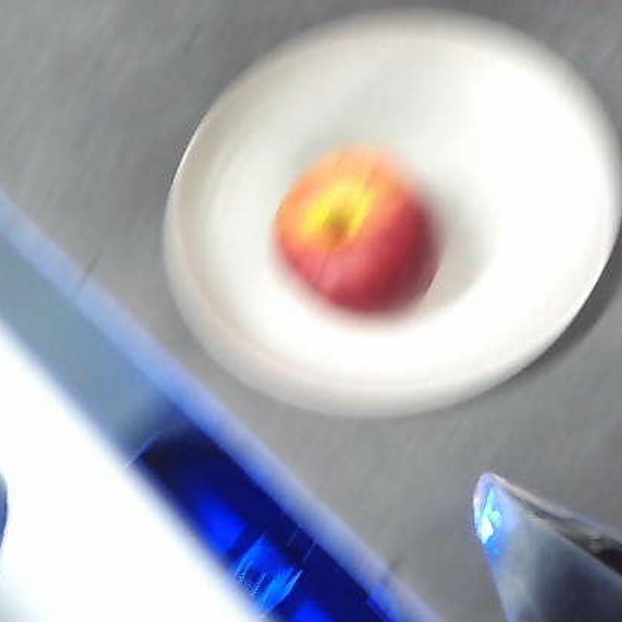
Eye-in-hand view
- lateral correction for the apple at pixel (x=351, y=220): Right
- the apple at pixel (x=351, y=220) forward distance from tips along the tool axis: 0.154 m
- the plate at pixel (x=502, y=137) lateral offset from jaws: 0.122 m right
